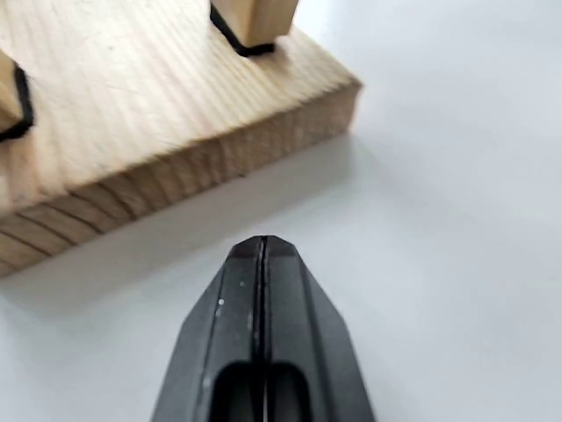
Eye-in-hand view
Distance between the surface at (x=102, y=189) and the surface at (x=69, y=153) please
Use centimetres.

about 1.6 cm

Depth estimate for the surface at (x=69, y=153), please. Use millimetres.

about 89 mm

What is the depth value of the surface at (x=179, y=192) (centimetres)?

about 10.7 cm

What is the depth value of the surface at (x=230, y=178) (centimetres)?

about 11.5 cm

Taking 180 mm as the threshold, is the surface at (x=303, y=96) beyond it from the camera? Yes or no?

no

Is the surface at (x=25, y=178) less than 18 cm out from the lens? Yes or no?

yes

